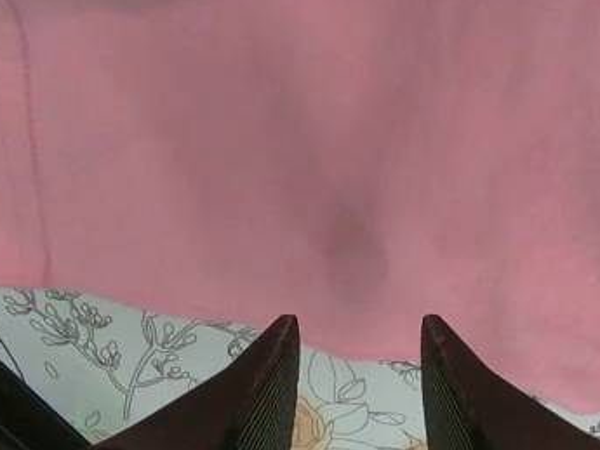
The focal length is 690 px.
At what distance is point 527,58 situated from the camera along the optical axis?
0.440 ft

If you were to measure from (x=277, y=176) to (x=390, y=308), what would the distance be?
1.88 inches

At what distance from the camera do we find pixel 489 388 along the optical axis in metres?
0.096

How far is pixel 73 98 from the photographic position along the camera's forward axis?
0.159 meters

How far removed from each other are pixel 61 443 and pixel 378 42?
7.16 inches

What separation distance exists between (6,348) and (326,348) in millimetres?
100

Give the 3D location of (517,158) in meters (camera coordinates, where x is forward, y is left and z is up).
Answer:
(0.148, -0.048, 0.015)

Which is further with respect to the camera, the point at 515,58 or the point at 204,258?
the point at 204,258

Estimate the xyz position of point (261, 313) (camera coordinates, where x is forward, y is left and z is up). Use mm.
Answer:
(189, 10, -24)

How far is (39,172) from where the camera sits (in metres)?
0.173

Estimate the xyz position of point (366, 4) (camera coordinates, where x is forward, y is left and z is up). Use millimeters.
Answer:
(134, -13, 43)

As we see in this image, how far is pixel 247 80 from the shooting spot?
14.9 cm

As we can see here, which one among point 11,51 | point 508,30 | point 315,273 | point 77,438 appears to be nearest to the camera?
point 508,30

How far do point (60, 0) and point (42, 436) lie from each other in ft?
0.516

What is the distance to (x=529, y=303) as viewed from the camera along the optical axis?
0.170 meters

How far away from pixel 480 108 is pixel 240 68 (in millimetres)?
52

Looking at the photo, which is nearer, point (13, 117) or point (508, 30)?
point (508, 30)

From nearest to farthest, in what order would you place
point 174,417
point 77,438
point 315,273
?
point 174,417 < point 315,273 < point 77,438

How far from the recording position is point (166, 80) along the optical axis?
0.500ft

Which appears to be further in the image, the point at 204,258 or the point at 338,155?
the point at 204,258

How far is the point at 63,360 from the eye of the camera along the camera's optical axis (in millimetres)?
215

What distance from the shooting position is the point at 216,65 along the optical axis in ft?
0.485

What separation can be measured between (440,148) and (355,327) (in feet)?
0.195
